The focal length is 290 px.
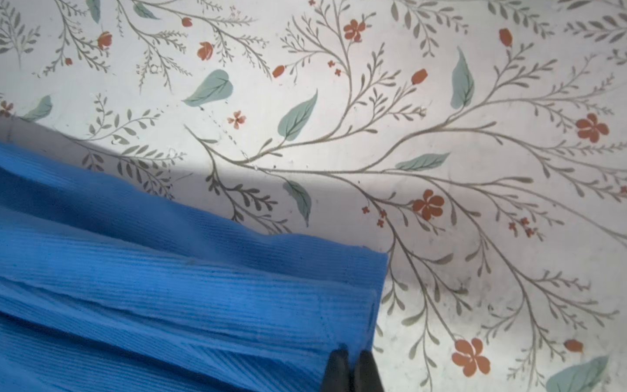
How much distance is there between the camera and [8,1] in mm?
251

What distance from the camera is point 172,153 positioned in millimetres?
200

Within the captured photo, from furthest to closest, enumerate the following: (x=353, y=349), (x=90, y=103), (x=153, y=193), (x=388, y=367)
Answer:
1. (x=90, y=103)
2. (x=153, y=193)
3. (x=388, y=367)
4. (x=353, y=349)

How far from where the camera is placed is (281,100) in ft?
0.600

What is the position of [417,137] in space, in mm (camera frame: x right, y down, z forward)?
(59, -31, 158)

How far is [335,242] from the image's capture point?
0.164 m

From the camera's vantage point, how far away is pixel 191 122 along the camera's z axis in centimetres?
19.8

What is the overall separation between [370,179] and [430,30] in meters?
0.088

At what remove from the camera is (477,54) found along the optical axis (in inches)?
6.01

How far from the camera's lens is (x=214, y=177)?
0.190 metres

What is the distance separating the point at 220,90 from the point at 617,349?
25.4 centimetres

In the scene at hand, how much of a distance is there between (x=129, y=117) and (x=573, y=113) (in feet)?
0.870

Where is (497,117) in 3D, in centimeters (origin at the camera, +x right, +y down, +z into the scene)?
(10.0, -4.0, 14.7)

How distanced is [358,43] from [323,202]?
91 mm

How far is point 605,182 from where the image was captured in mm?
129

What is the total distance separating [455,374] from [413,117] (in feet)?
0.427

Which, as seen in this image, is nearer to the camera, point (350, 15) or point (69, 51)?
point (350, 15)

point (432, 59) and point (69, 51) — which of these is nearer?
point (432, 59)

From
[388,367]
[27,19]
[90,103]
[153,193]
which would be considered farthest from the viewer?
[27,19]

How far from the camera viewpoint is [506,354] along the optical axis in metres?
0.135

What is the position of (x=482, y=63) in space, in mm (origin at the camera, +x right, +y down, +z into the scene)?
(94, -69, 151)

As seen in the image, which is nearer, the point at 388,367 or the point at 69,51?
the point at 388,367

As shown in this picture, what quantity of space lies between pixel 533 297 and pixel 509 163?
0.065 meters
